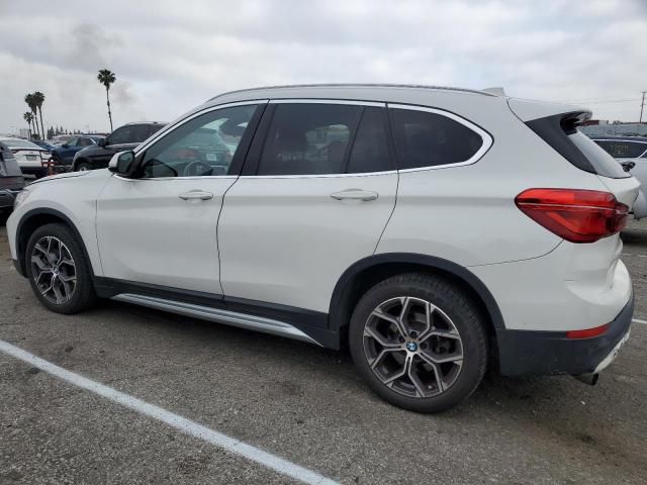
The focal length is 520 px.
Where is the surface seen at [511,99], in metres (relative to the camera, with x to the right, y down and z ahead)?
(1.03, -0.79, 2.88)

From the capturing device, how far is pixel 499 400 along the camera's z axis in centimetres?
321

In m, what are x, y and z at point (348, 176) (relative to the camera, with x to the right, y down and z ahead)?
(0.14, -0.38, 3.03)

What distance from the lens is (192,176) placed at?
3686 millimetres

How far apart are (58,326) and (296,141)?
8.38 ft

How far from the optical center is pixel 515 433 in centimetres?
283

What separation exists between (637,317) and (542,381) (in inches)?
73.1

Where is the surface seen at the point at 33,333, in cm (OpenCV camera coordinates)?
(-226, 71, 408)

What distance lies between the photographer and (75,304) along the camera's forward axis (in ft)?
14.4

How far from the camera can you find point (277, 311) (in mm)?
3330

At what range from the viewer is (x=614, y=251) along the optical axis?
106 inches

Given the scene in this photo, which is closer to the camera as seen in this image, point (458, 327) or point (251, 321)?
point (458, 327)

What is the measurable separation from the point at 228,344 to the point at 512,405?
6.72 ft

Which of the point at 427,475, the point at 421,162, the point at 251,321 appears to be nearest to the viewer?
the point at 427,475

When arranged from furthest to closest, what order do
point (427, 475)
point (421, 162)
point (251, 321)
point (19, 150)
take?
1. point (19, 150)
2. point (251, 321)
3. point (421, 162)
4. point (427, 475)

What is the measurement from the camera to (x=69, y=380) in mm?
3307

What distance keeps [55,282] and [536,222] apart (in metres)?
3.89

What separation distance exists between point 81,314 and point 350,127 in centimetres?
296

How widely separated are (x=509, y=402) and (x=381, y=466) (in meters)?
1.09

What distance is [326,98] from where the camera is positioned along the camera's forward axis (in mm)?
3279

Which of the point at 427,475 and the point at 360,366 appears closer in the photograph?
the point at 427,475

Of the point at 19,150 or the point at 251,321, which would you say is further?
the point at 19,150

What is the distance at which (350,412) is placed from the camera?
3006 mm
